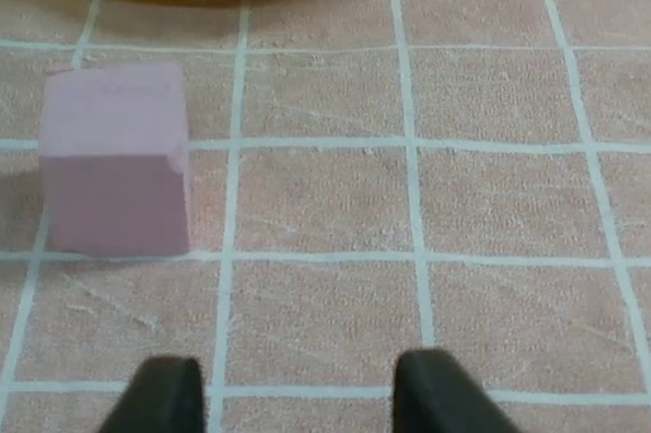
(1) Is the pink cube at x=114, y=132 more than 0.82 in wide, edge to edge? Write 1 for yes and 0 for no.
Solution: 1
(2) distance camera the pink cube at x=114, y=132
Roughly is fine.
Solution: Depth: 0.27 m.
